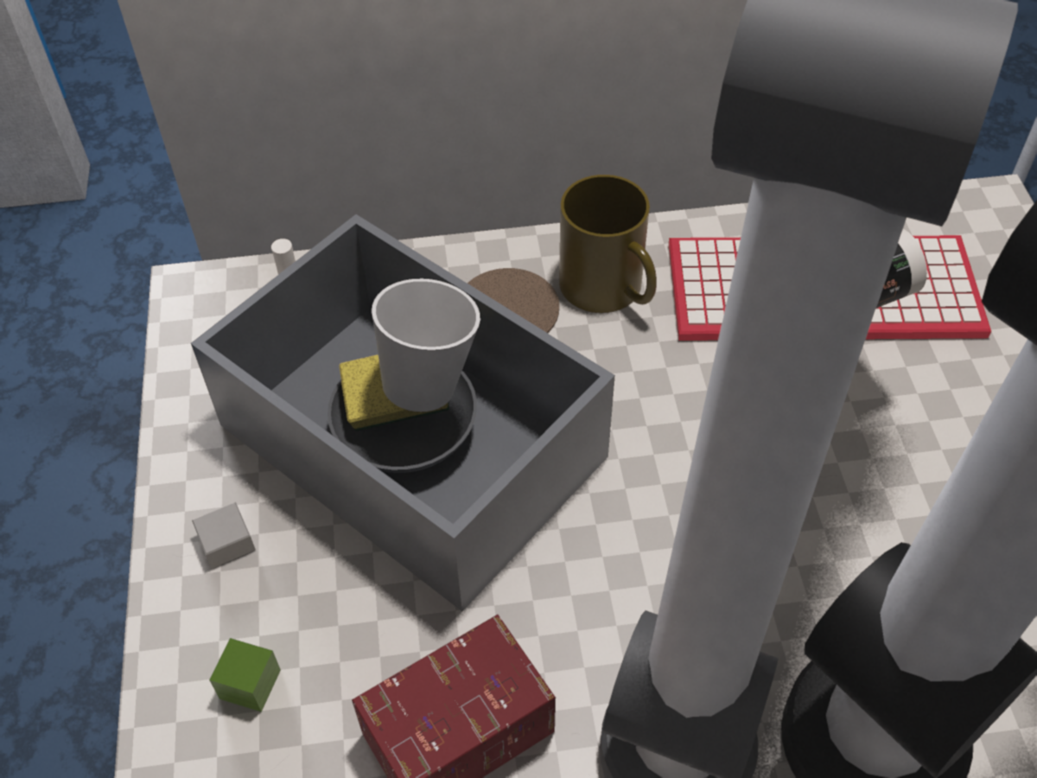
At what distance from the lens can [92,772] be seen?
1.814 m

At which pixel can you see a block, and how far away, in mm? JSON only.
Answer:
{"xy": [245, 674], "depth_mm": 908}

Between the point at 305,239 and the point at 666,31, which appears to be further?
the point at 305,239

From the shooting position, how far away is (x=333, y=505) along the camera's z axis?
102.6cm

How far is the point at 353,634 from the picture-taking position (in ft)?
3.173

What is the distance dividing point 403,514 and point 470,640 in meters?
0.111

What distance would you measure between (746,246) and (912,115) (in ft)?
0.363

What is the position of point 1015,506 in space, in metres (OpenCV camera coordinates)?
(0.255, 0.060, 0.605)

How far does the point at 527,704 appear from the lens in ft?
2.812

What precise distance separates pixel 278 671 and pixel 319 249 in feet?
1.224

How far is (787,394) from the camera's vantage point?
0.559 metres

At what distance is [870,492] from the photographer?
104.4 centimetres

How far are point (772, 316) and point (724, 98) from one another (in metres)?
0.114

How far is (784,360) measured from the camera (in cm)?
54.5

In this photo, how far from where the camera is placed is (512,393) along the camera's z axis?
3.598 feet

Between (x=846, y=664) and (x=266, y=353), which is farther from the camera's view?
(x=266, y=353)

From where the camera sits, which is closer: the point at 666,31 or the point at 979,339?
the point at 979,339

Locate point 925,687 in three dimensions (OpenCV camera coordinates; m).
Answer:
(0.253, 0.186, 0.733)
